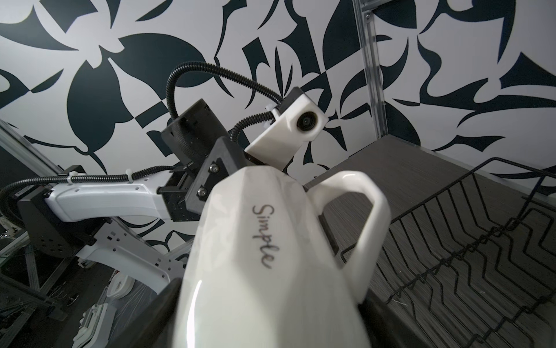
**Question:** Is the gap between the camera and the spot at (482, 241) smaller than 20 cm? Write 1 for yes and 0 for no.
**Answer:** 0

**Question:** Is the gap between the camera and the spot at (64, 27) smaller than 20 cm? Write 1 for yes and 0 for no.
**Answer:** 0

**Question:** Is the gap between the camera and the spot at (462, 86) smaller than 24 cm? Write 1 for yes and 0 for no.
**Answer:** 0

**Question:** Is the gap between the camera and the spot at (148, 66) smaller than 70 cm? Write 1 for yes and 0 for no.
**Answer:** 1

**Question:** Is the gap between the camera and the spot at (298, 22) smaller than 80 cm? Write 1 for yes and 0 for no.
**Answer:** 1

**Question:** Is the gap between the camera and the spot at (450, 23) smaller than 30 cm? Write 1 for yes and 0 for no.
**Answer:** 0

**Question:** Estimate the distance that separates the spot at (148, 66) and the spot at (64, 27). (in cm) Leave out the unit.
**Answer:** 18

